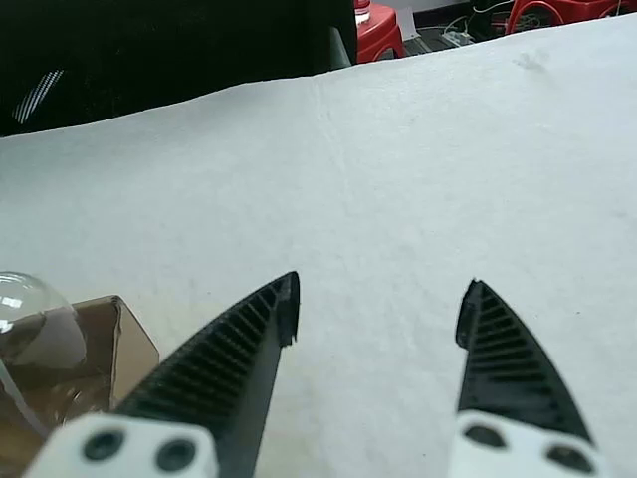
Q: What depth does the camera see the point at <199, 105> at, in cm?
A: Roughly 42.8cm.
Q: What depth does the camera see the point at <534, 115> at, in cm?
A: Roughly 35.9cm.
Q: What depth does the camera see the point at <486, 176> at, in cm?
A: Roughly 31.4cm.
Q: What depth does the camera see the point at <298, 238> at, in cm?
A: Roughly 29.1cm.
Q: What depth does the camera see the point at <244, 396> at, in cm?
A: Roughly 9.2cm.
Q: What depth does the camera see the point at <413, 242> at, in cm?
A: Roughly 27.8cm.
